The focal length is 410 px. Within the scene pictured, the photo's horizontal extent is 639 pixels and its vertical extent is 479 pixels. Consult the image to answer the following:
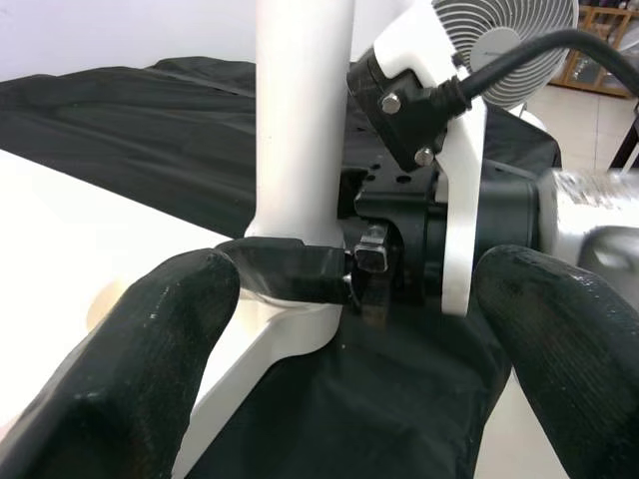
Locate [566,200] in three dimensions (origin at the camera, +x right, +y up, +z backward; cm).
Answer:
(7.9, 1.3, -13.1)

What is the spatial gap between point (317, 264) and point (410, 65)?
0.223ft

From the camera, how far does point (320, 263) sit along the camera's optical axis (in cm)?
13.7

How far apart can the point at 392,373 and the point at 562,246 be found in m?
0.11

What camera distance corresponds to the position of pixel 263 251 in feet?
0.48

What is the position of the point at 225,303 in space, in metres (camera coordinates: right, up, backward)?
(-0.022, -0.014, -0.090)

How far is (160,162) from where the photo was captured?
352mm

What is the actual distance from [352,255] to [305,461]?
92mm

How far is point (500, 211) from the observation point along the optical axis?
0.14m

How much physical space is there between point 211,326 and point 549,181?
4.83 inches

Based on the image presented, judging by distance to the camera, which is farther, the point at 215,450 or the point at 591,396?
the point at 215,450

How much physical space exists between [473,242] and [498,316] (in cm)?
4.4

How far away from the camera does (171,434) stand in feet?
0.21

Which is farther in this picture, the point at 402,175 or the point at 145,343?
the point at 402,175

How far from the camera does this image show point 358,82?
120mm

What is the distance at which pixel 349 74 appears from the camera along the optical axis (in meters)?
0.12

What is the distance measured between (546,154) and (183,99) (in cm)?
42.3

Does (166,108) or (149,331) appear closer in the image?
(149,331)

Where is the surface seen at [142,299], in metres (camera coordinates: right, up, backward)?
(-0.031, -0.010, -0.068)

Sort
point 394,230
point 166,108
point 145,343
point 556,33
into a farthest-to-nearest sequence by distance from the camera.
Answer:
point 166,108 → point 394,230 → point 556,33 → point 145,343

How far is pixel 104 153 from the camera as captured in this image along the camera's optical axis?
361mm

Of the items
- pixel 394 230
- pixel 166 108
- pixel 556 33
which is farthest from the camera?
pixel 166 108

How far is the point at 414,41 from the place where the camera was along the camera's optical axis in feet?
0.36
